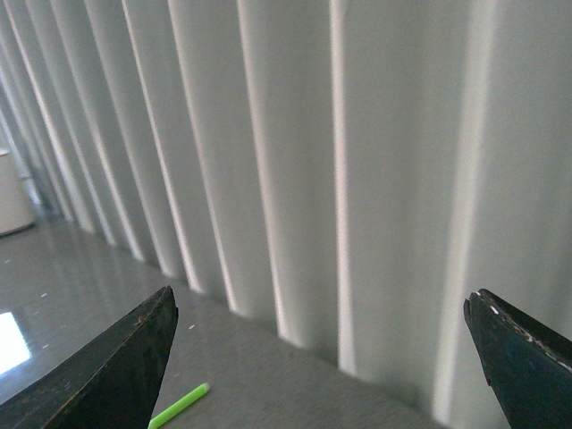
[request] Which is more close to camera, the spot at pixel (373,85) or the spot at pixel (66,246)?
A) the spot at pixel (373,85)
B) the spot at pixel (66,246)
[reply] A
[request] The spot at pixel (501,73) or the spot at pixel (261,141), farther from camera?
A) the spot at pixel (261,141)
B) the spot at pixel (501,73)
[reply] A
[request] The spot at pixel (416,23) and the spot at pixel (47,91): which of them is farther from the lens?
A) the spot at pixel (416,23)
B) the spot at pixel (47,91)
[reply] B
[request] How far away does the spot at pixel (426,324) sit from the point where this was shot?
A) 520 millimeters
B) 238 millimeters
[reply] A
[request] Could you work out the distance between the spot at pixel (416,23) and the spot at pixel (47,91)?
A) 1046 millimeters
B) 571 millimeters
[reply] A
